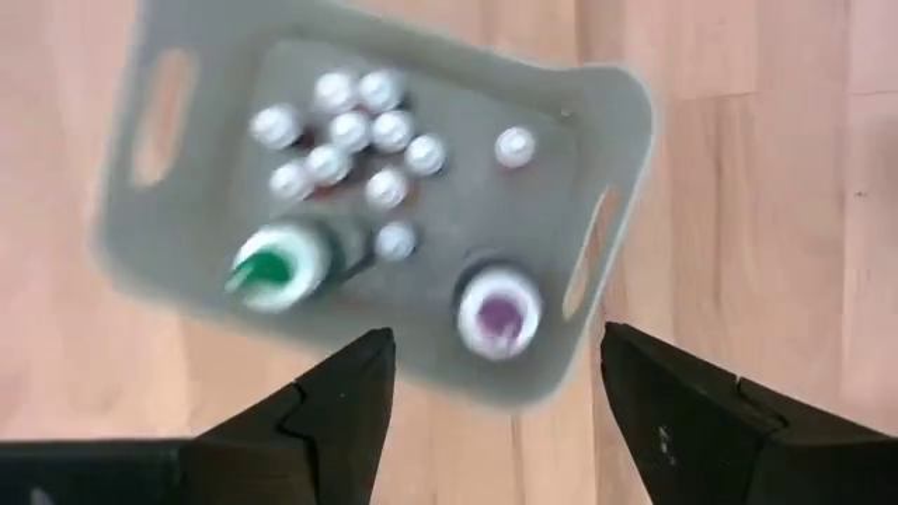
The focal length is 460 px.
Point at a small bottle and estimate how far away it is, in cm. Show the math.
Pixel: (500, 300)
Edges: (458, 307), (541, 314)
Apparent size = √((541 − 458)² + (314 − 307)²) = 83 px
True size ≈ 2.9 cm
Distance = focal length × true size ÷ apparent size = 460 × 2.9 ÷ 83 = 16.1 cm
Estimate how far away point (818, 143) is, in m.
0.241
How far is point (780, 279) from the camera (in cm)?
25.3
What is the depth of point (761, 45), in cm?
23.5
